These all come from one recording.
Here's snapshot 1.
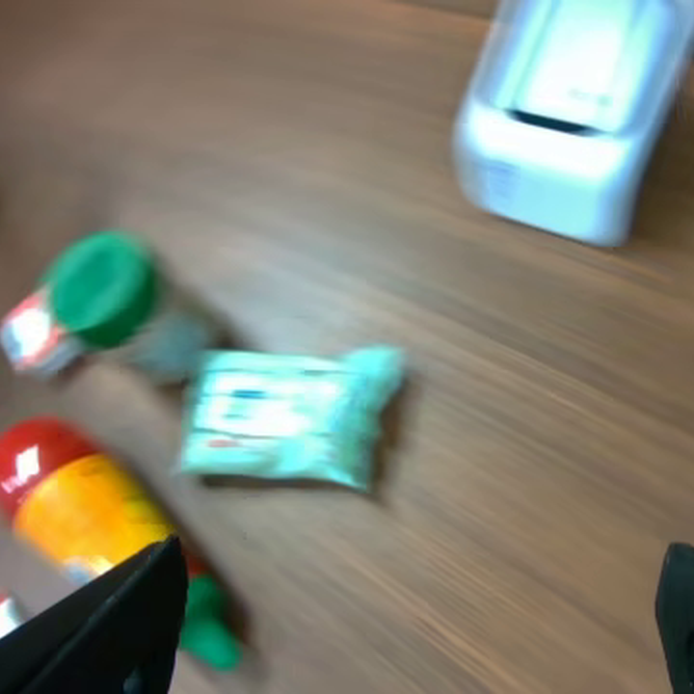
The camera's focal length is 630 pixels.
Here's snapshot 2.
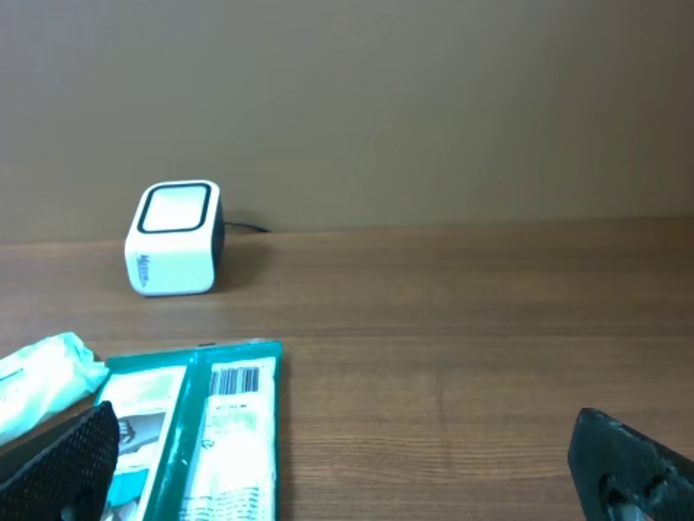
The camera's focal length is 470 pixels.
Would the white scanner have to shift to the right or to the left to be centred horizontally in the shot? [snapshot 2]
Right
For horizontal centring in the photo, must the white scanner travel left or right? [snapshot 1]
Left
